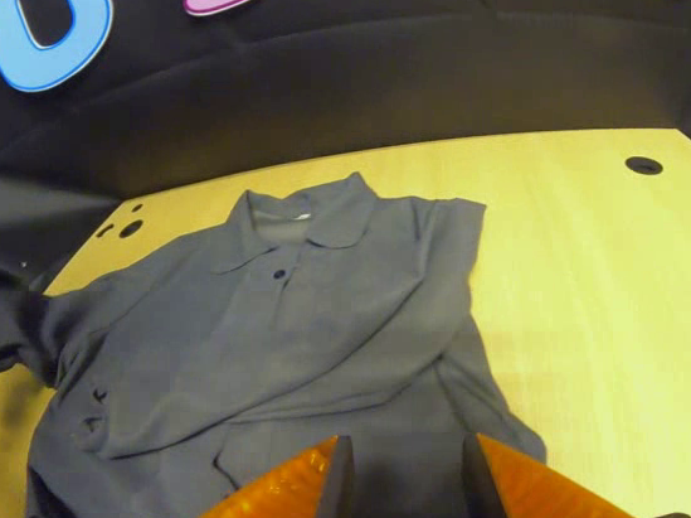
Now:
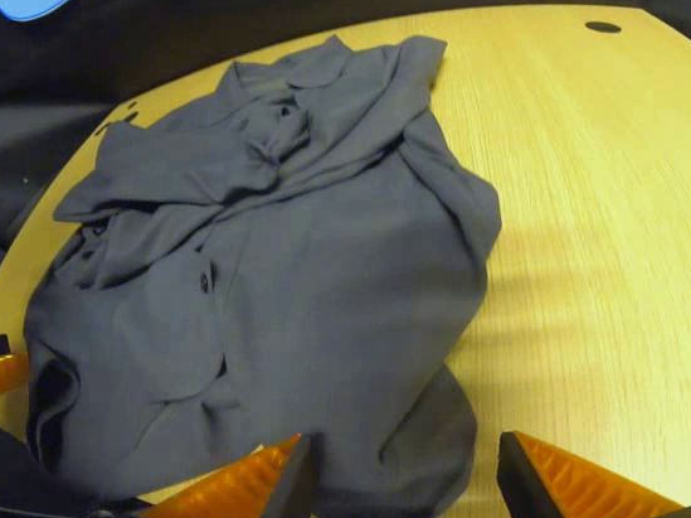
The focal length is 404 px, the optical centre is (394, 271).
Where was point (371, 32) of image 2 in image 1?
[396, 164]
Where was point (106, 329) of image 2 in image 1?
[117, 514]
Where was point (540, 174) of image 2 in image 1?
[589, 402]
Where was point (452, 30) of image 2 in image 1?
[481, 164]
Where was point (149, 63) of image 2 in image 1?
[155, 165]
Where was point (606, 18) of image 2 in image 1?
[644, 151]
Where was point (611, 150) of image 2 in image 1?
[661, 361]
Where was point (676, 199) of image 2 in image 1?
out of view
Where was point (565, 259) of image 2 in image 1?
hidden
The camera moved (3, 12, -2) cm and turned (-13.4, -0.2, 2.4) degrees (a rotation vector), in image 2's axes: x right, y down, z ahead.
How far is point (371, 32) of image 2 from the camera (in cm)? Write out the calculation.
Same point in image 1: (396, 164)
Lens distortion: too large to triangulate
Estimated depth ≈ 54.1 cm
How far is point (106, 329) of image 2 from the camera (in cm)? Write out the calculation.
Same point in image 1: (117, 514)
Lens distortion: too large to triangulate
Estimated depth ≈ 27.2 cm
